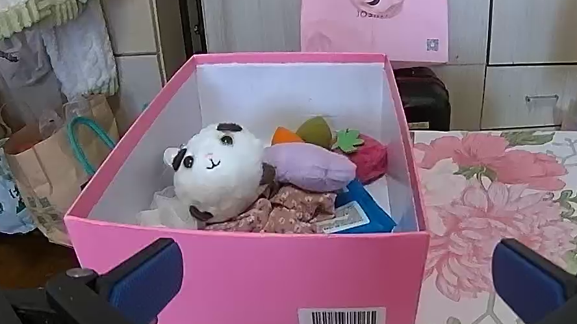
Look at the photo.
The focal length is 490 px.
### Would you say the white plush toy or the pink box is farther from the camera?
Of the white plush toy and the pink box, the more distant from the viewpoint is the white plush toy.

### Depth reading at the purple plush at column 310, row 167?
The range from the camera to the purple plush at column 310, row 167 is 0.370 m.

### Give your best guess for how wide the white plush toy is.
Width-wise, the white plush toy comes in at 0.075 m.

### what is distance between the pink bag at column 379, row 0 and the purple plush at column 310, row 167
Measured in 3D, the distance from the pink bag at column 379, row 0 to the purple plush at column 310, row 167 is 0.719 m.

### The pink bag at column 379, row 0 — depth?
The camera sees the pink bag at column 379, row 0 at a depth of 1.010 m.

